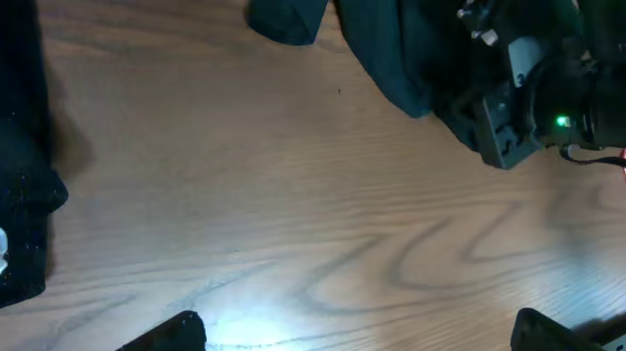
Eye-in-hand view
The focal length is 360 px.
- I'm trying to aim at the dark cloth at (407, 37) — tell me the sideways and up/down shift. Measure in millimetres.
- Right 54 millimeters, then up 61 millimeters
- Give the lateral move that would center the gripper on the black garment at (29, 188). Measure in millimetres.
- Left 176 millimeters
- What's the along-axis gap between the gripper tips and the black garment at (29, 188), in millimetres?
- 108 millimeters
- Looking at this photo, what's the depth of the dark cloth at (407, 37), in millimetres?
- 351 millimeters
